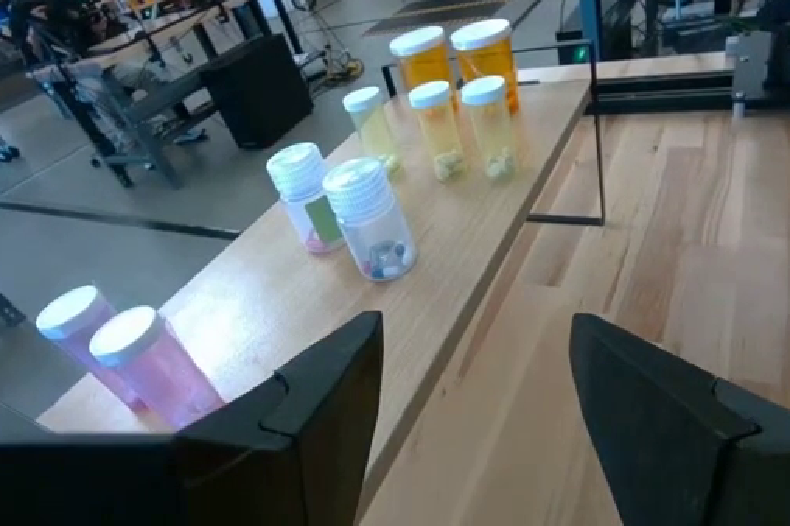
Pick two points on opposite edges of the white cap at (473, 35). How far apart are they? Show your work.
Real size ≈ 4.3 cm
Edge pixels: (451, 41), (508, 27)
Size in pixels = √((508 − 451)² + (41 − 27)²) = 59 px
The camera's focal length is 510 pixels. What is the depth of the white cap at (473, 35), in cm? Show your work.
Depth = focal length × real size / size in pixels = 510 × 4.3 / 59 = 37.2 cm
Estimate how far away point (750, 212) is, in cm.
44.7
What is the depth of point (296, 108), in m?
3.29
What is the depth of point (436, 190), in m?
0.33
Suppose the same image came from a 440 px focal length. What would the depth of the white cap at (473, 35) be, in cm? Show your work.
Depth = focal length × real size / size in pixels = 440 × 4.3 / 59 = 32.1 cm
